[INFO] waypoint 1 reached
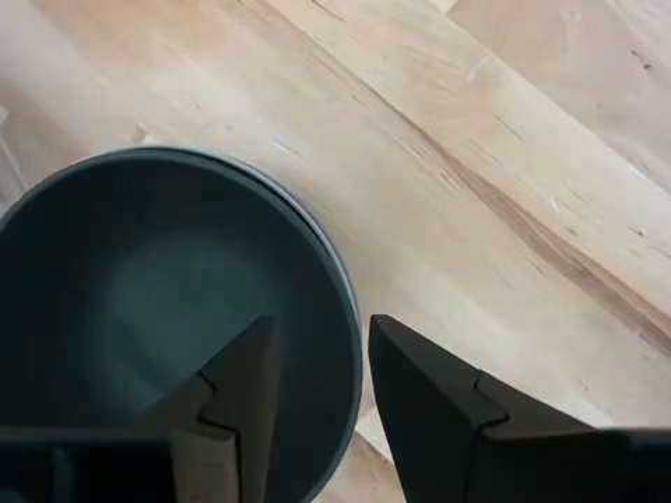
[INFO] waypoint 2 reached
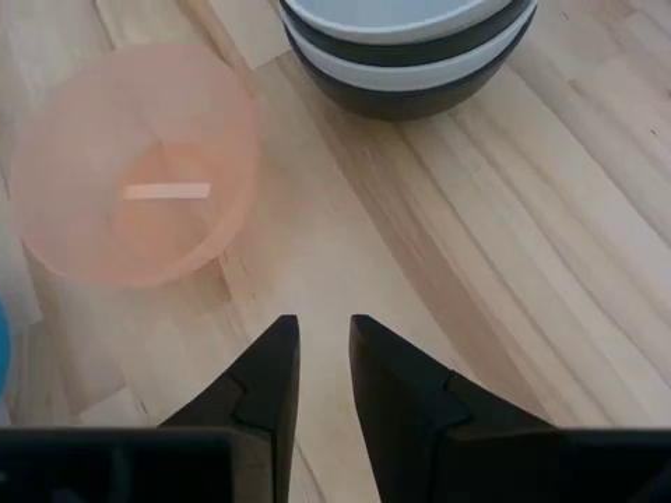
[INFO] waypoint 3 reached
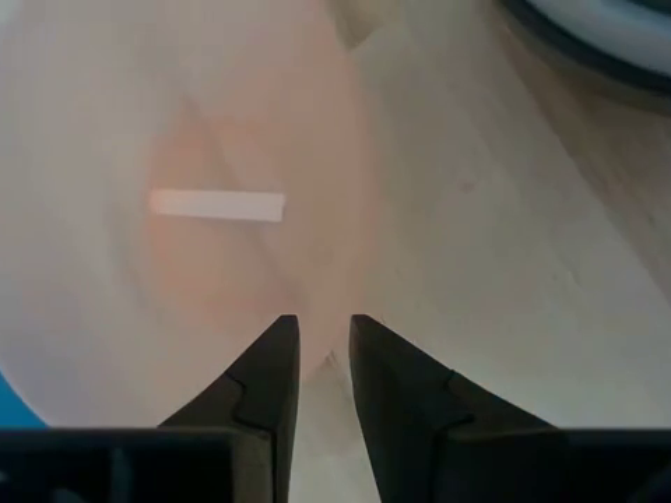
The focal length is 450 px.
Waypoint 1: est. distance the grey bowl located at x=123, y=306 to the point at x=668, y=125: 10.1 in
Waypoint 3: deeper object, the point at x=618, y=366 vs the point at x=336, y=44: the point at x=336, y=44
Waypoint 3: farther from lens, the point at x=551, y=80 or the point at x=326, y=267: the point at x=326, y=267
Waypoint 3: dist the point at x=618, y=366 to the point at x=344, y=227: 4.1 in
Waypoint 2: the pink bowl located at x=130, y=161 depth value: 14.0 in
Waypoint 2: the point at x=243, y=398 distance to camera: 2.6 in
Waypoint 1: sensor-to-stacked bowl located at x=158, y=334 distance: 8.1 in
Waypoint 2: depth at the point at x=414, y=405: 2.8 in
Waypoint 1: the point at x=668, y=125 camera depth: 8.5 in
